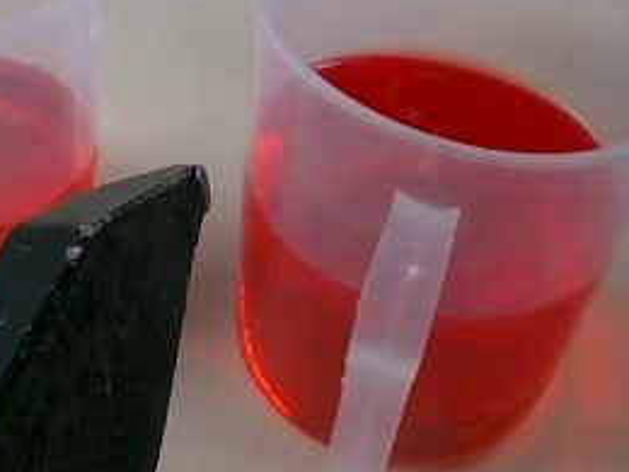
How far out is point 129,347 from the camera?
0.08 metres

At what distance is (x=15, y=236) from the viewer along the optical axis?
0.08 meters

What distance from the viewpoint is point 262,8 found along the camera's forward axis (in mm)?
178

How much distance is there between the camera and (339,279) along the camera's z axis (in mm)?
184

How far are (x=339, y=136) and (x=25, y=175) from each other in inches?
3.86

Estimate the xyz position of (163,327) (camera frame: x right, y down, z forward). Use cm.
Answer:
(-1.3, 0.8, 9.1)

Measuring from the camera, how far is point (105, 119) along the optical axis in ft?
0.96

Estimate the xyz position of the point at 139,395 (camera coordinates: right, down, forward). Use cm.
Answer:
(-1.4, 1.3, 8.4)

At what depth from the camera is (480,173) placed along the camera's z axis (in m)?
0.16

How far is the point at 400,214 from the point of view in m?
0.16

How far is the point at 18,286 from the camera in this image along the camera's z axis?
7.3 centimetres

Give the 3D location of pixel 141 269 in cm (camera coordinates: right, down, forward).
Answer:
(-1.4, 0.3, 8.5)

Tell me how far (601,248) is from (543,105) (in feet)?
0.15

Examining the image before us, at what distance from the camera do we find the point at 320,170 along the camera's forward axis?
0.17m

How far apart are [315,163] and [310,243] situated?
0.80 inches
